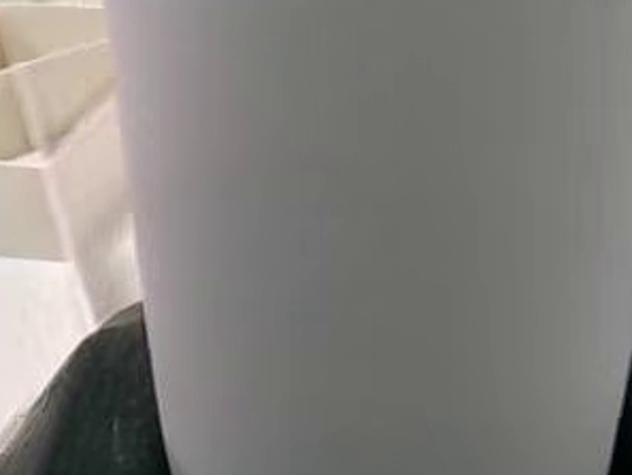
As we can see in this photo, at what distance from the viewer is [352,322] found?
53 millimetres

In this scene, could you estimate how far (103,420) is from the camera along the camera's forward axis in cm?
6.4

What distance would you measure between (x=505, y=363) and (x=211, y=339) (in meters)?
0.019

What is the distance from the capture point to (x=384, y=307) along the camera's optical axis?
0.052 metres

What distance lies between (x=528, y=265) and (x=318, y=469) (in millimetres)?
19

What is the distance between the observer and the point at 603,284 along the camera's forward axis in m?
0.055

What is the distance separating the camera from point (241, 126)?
0.052 metres

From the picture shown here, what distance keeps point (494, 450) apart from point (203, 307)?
0.068 feet

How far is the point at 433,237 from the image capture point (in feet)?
0.169

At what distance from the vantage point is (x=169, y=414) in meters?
0.060

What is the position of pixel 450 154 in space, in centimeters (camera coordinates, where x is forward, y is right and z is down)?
(5.1, 0.8, -0.5)

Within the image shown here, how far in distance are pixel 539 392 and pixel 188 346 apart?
23 mm

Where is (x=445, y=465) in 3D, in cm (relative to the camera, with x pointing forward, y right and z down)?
(5.5, 0.8, 1.4)

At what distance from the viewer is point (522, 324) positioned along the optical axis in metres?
0.053

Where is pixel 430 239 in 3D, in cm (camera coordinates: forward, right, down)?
(5.2, 0.7, 0.0)

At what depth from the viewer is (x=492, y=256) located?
52 millimetres

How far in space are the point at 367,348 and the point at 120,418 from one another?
22 mm
